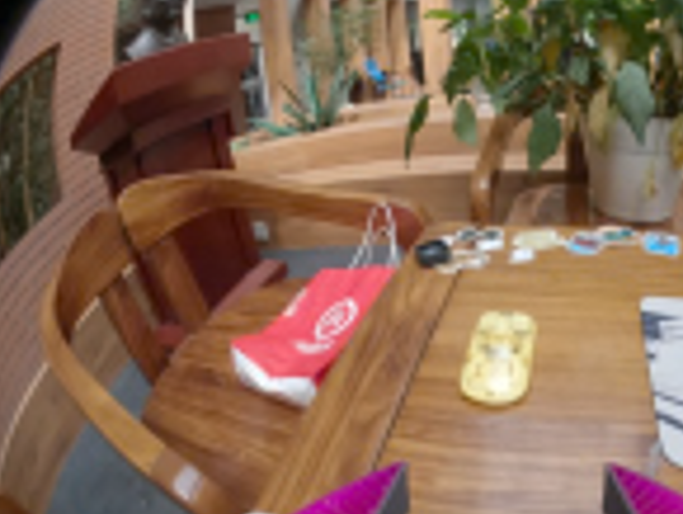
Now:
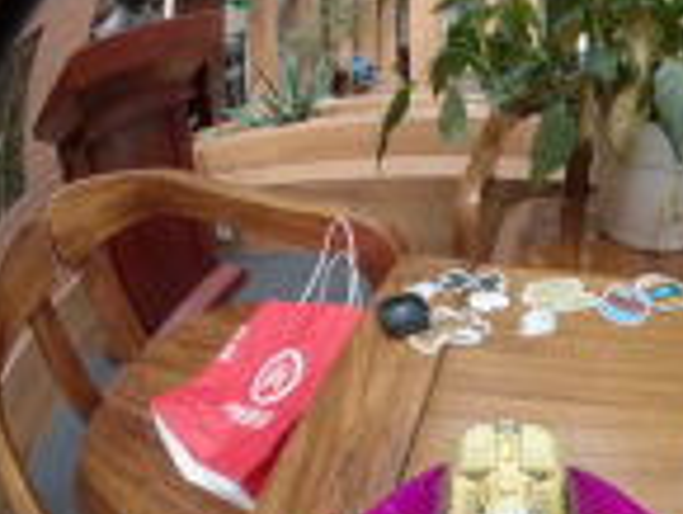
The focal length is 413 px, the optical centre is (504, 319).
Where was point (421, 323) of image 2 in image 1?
[444, 257]
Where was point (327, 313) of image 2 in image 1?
[373, 272]
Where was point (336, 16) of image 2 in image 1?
[348, 25]
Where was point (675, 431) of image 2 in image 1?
[609, 310]
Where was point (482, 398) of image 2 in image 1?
[483, 295]
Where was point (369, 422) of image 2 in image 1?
[411, 308]
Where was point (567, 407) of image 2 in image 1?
[537, 298]
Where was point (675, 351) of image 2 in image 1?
[618, 269]
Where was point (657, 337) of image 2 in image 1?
[606, 261]
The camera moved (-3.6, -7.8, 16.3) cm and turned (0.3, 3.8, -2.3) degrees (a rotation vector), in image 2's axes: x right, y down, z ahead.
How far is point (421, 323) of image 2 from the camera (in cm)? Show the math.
In image 1: (444, 257)
Lens distortion: small
Corrected for the turn = (444, 257) rotated by (-0.3, -3.8, 2.3) degrees = (418, 256)
Parallax in y = 256 - 323 = -67 px
Pixels from centre = 256 - 319 = -63 px
Depth = (focal length × move down - pixels from centre × move ahead) / parallax = (413 × (-7.8) - (-63) × 16.3) / (-67) = (-3221.4 - (-1026.9)) / (-67) = -2194.5 / (-67) = 32.8 cm
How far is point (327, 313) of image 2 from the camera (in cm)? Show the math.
In image 1: (373, 272)
Lens distortion: too large to triangulate
Estimated depth ≈ 51.0 cm
